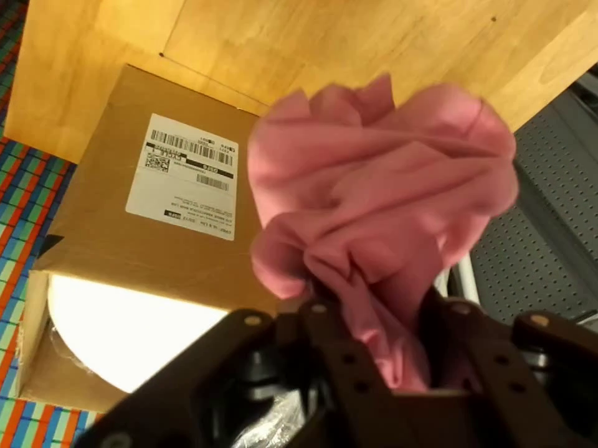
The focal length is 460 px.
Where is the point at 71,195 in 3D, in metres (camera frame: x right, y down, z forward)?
(-0.199, -0.025, 0.391)

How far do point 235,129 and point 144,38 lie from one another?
0.146m

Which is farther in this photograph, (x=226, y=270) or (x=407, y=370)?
(x=226, y=270)

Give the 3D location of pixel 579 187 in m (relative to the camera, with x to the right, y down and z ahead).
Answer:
(0.728, -0.095, 1.220)

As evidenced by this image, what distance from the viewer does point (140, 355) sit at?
1.547 feet

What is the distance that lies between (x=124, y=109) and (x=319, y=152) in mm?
406

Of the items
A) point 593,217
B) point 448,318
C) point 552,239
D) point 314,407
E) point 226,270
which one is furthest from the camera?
point 593,217

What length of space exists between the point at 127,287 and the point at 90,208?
83 millimetres

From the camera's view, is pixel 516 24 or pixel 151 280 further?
pixel 516 24

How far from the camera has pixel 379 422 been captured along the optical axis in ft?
0.253

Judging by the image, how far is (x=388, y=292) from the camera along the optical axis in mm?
142

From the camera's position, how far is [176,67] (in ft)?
1.829

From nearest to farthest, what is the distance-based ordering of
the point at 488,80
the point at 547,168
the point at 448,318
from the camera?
the point at 448,318 < the point at 488,80 < the point at 547,168

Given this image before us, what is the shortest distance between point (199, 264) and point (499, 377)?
33.2 cm

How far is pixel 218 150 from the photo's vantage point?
0.518 metres

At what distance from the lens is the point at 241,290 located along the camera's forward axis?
40.4 cm

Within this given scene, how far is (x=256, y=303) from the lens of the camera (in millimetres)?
402

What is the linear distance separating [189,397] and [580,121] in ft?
4.925

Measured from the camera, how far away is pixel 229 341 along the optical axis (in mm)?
110

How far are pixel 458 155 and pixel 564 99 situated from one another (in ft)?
4.867

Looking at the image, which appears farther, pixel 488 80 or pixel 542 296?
pixel 542 296

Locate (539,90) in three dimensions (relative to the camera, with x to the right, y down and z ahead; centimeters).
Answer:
(31.2, -17.4, 60.8)

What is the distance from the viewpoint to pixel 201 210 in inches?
17.41
